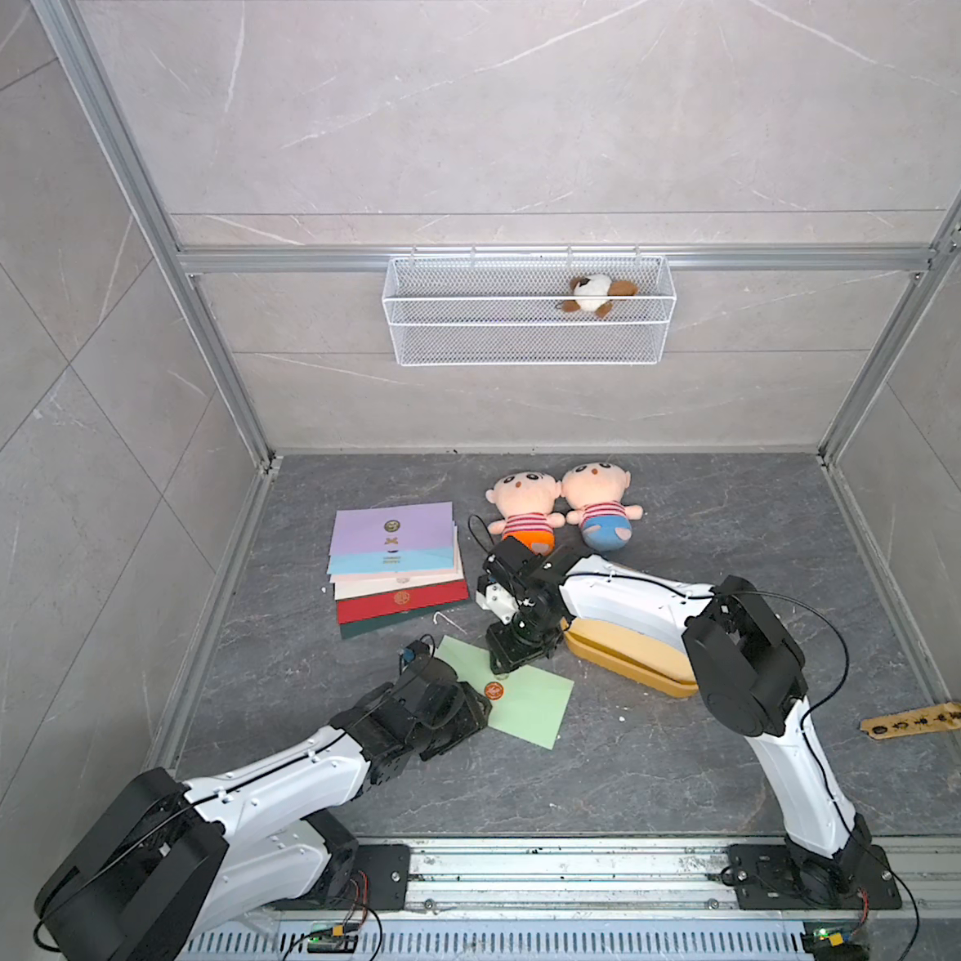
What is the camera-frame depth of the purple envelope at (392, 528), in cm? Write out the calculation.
Edge pixels: (331, 532), (452, 524)
Actual span ≈ 22.3 cm
Apparent span = √((452 - 331)² + (532 - 524)²) = 121 px
Focal length ≈ 600 px
Distance = focal length × actual span / apparent span = 600 × 22.3 / 121 = 110.6 cm
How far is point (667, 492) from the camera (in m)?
1.161
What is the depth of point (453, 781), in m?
0.828
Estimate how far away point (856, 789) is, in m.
0.819
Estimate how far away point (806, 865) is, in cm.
65.7
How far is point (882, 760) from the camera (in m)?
0.846
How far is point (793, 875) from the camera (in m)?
0.727
